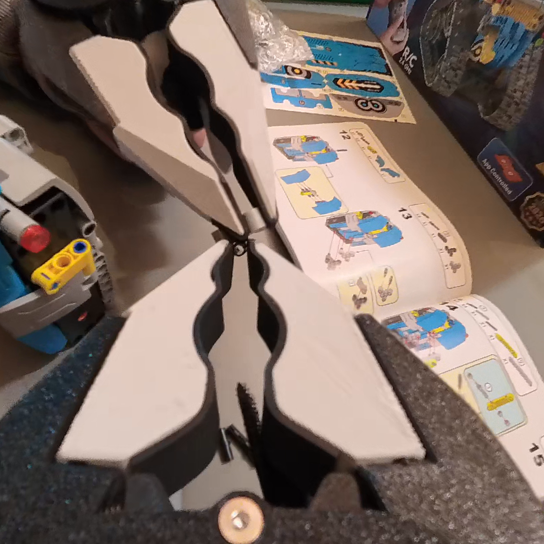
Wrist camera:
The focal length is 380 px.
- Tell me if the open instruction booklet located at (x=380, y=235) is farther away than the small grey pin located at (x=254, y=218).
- yes
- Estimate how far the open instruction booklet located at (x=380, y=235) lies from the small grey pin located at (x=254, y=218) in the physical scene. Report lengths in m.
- 0.147 m
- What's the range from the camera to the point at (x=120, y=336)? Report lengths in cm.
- 8.6 cm
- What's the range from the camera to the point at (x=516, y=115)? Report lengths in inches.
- 12.6 in
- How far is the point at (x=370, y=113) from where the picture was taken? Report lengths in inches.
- 14.5 in
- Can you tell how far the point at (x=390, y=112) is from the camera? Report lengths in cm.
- 37.7 cm
